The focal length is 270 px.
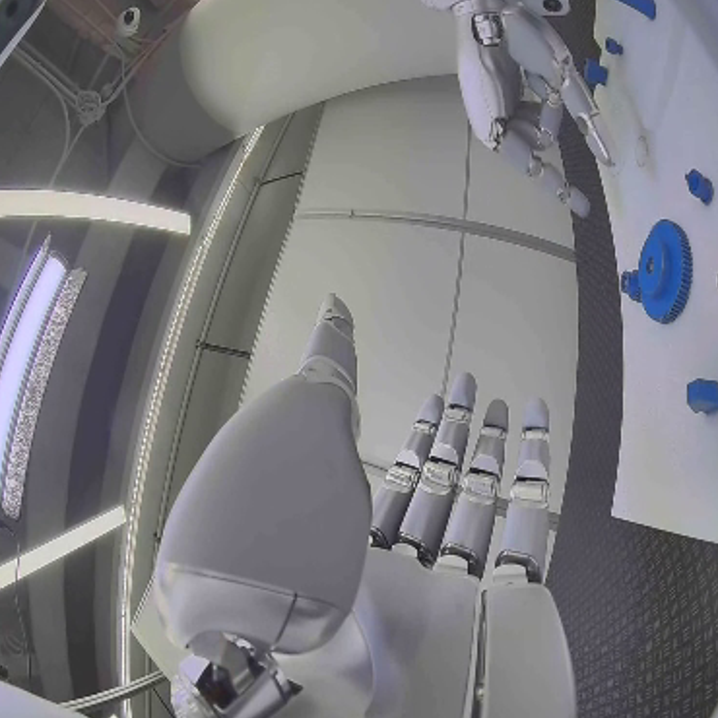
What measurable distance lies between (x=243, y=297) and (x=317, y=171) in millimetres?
909

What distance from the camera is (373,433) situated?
37.40 inches

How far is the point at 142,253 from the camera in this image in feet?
5.200

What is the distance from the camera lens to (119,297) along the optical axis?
1457mm

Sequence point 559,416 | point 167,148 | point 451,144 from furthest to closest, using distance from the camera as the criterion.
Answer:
1. point 167,148
2. point 451,144
3. point 559,416

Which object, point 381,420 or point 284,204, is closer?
point 381,420

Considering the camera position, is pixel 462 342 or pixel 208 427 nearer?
pixel 462 342

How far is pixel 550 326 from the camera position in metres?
0.816

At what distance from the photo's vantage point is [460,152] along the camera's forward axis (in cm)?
103.4

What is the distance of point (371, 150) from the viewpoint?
3.920 ft

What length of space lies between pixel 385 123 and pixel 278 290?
88.8cm

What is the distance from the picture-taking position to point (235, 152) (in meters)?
1.638

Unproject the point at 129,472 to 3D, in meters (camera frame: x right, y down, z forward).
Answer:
(-1.552, 0.580, 1.312)

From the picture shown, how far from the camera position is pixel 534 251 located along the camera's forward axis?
0.873m

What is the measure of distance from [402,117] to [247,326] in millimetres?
1375

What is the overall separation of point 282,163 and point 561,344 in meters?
2.211

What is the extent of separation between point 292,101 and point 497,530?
1858 mm

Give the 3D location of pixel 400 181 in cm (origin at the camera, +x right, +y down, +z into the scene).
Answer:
(19.2, -64.0, 111.0)

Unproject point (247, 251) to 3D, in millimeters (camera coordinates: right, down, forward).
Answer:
(-831, -669, 1866)

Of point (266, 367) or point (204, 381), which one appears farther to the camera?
point (204, 381)

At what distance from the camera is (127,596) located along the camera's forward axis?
1.137 m

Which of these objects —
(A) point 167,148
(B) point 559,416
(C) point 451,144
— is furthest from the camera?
(A) point 167,148

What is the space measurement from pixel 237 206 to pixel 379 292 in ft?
5.016
